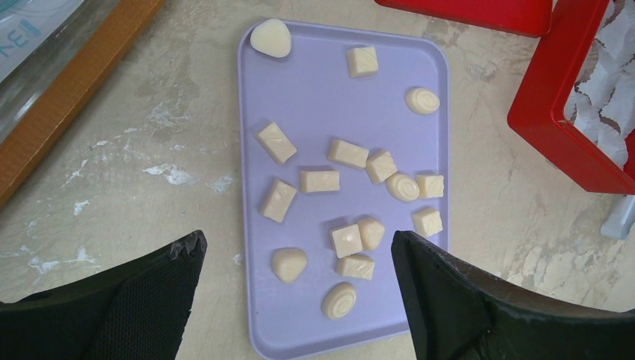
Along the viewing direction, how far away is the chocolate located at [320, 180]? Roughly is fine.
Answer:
29 cm
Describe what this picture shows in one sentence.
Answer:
A lilac tray holding cream-coloured pieces in various shapes sits on a stained beige surface, with a red box at the upper right and two dark gripper fingers in the foreground.
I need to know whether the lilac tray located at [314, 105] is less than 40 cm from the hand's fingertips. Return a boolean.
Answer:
True
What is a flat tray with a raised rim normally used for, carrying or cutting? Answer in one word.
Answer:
Carrying
